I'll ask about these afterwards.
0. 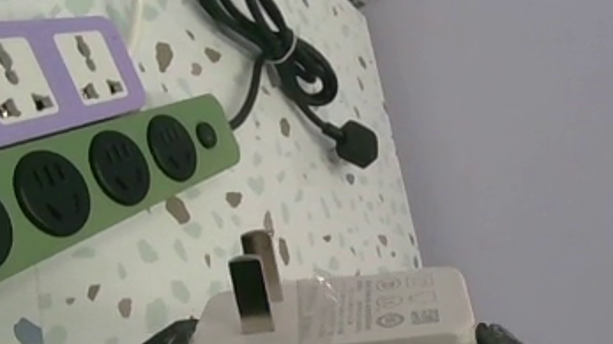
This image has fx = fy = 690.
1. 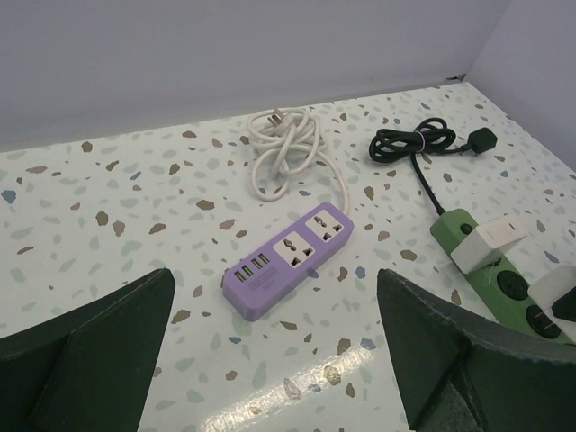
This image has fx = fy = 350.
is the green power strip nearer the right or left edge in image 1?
right
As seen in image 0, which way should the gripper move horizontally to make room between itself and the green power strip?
right
